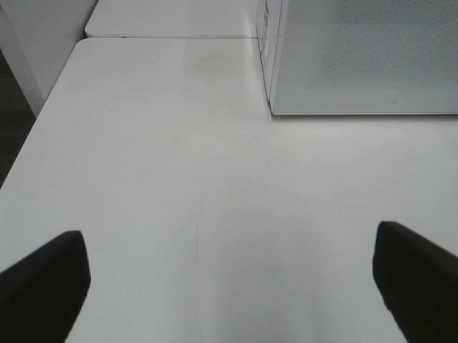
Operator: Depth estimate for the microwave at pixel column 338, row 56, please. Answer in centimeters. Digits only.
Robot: 46.0
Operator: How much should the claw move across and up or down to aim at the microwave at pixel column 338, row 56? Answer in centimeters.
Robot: right 14.8; up 2.9
